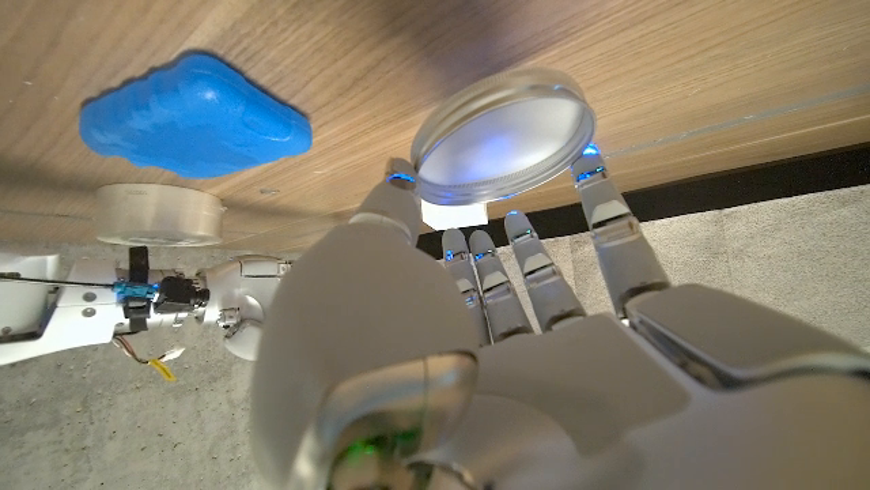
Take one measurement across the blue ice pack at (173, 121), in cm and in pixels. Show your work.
True size ~ 12.9 cm
Edge pixels: (87, 146), (270, 95)
Size in the image = sqrt((270 - 87)**2 + (146 - 95)**2) = 190 px
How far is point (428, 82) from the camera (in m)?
0.21
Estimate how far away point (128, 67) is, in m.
0.17
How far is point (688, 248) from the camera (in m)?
0.48
